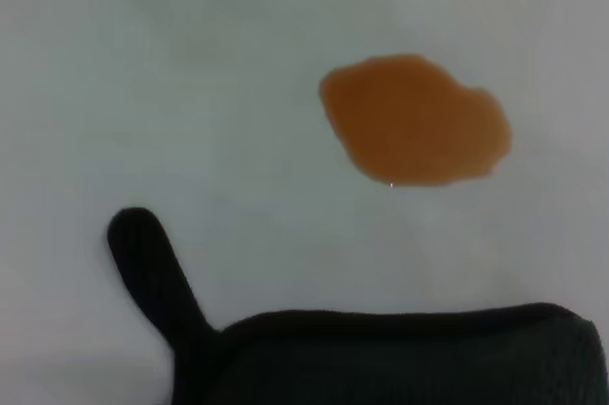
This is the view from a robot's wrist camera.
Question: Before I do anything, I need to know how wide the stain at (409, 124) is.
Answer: 61 mm

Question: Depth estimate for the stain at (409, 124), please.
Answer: 265 mm

